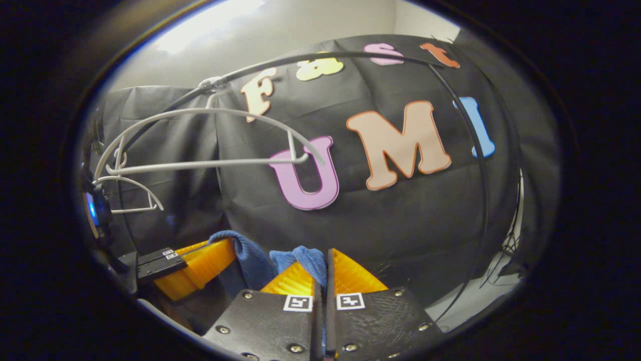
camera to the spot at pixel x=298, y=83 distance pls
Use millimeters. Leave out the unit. 602
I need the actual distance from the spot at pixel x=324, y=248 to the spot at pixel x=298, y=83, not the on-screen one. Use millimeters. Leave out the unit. 835
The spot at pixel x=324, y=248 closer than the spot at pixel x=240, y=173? Yes.
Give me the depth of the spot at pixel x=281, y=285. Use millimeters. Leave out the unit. 81
